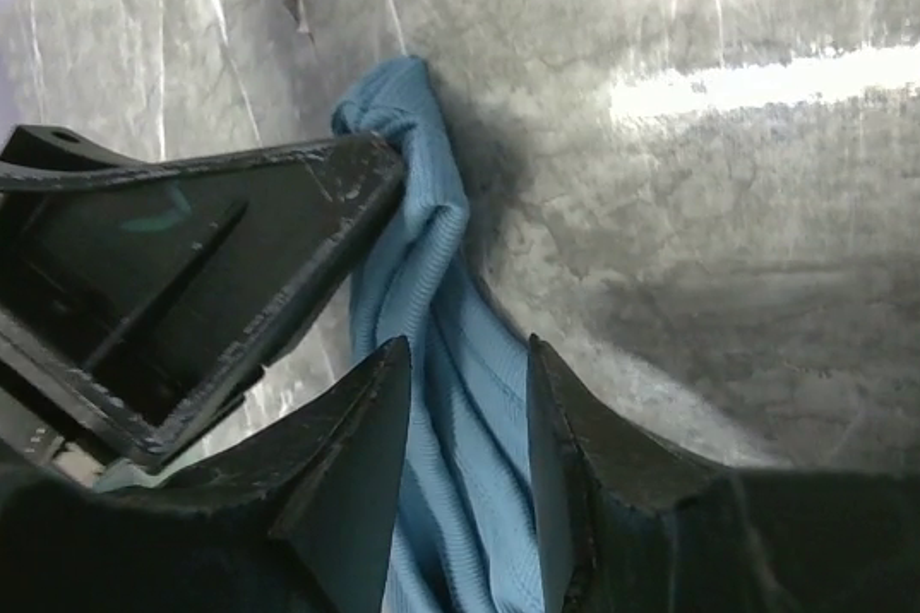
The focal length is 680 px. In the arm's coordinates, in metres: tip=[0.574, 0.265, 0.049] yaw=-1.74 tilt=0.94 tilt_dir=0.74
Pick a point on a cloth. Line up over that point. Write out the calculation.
Cloth: pixel (463, 591)
Going straight down, the gripper lands at: (546, 321)
Offset right in the image ≈ -0.020 m
Offset up in the image ≈ -0.093 m
Image right, in the arm's axes = (cos(yaw), sin(yaw)) = (cos(-1.74), sin(-1.74)) = (-0.168, -0.986)
Image up, in the arm's axes = (-sin(yaw), cos(yaw)) = (0.986, -0.168)
Move = offset right × image right + offset up × image up = -0.020 × (-0.168, -0.986) + (-0.093) × (0.986, -0.168) = (-0.088, 0.035) m
New position = tip + move = (0.574, 0.265) + (-0.088, 0.035) = (0.486, 0.300) m
Length of the move = √((-0.088)² + 0.035²) = 0.095 m
Lined up before the move (within 0.02 m)? 0.095 ≥ 0.02, so no
